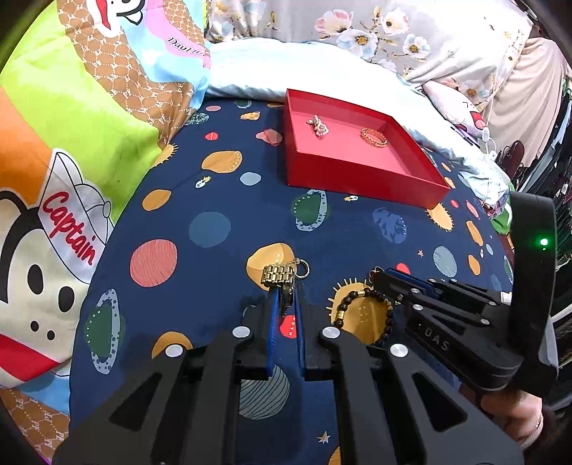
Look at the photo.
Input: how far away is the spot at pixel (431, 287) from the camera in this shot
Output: 152 millimetres
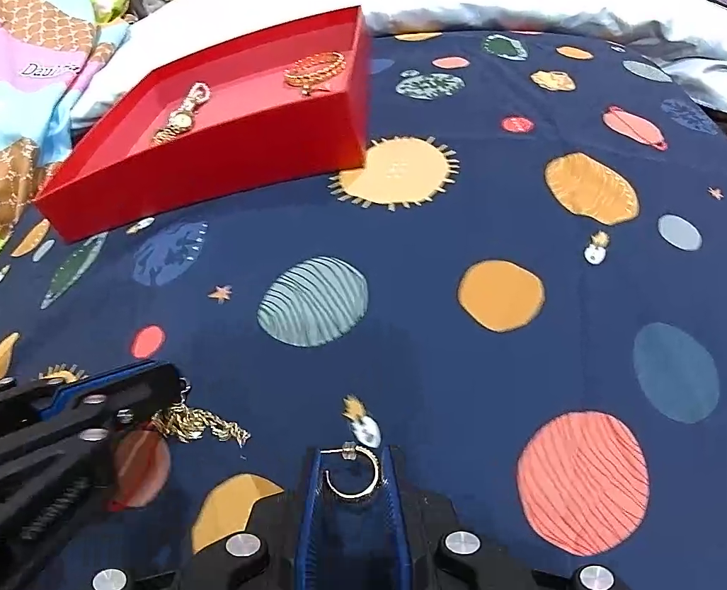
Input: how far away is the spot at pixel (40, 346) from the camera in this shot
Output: 223 millimetres
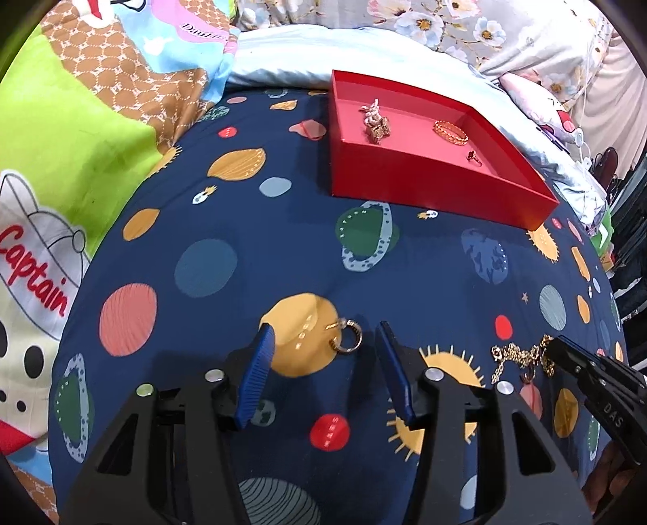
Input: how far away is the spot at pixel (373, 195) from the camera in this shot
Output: 185 millimetres
